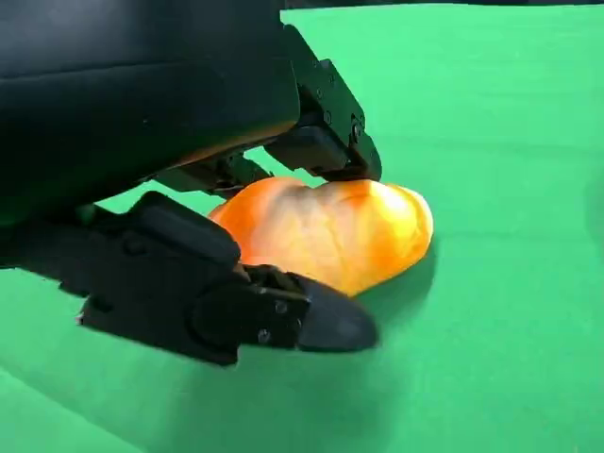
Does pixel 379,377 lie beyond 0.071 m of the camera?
Yes
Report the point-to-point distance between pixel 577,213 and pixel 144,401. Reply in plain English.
I'd say 0.213 m.
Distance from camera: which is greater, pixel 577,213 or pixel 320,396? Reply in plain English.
Farther: pixel 577,213
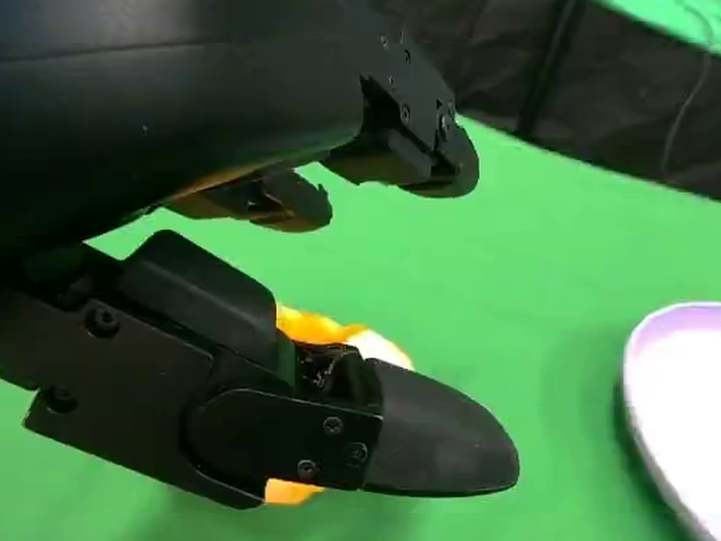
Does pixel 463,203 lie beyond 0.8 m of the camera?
No
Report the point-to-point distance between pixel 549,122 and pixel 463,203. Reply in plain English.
I'd say 0.621 m.
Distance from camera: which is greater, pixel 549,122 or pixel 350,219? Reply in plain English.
Farther: pixel 549,122
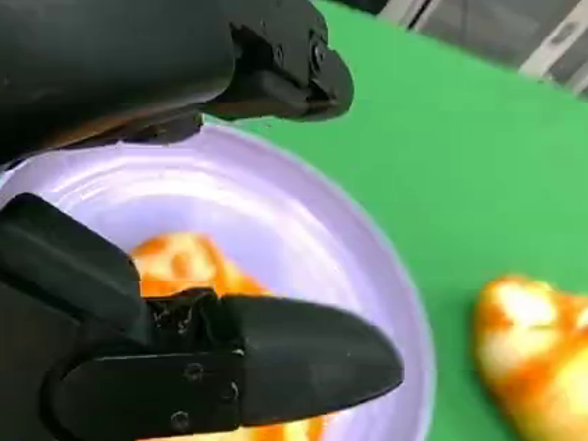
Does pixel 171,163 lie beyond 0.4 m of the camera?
No
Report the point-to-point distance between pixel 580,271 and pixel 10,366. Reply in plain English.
I'd say 0.396 m.
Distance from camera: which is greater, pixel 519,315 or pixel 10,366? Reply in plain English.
Farther: pixel 519,315
